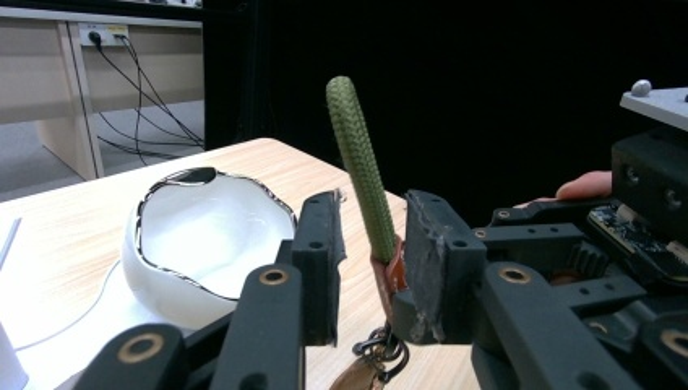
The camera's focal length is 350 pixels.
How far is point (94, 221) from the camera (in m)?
0.393
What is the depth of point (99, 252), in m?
0.354
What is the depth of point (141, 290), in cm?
23.7
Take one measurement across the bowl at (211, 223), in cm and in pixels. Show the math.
True span ~ 13.2 cm
Opposite edges: (143, 305), (251, 179)
Apparent span = sqrt((251 - 143)**2 + (305 - 179)**2) = 166 px
